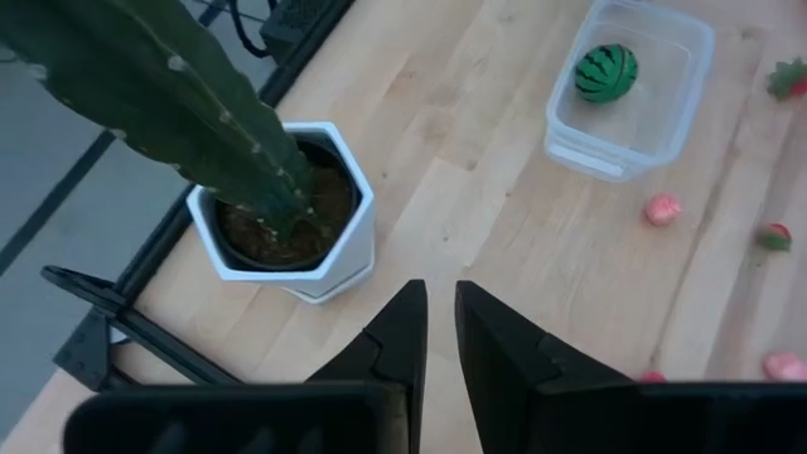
Question: depth from camera for the small red strawberry at pixel (774,238)
Answer: 39.1cm

Question: From the jaws, how far left or right is the watermelon ball at pixel (607,71)?
Answer: 20.3cm right

Question: If the end effector travels 20cm straight along where it's pointed, does it stop short of the watermelon ball at pixel (607,71)? True or false?
Answer: true

Question: Do we move right or left to line up with the small red strawberry at pixel (774,238)?
Answer: right

